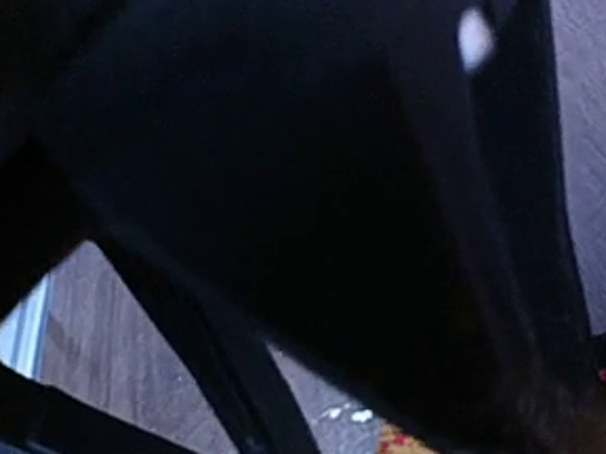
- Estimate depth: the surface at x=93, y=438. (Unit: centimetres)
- 8.8 centimeters
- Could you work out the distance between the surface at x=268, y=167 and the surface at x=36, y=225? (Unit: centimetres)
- 6.2 centimeters
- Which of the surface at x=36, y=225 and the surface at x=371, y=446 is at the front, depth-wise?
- the surface at x=36, y=225
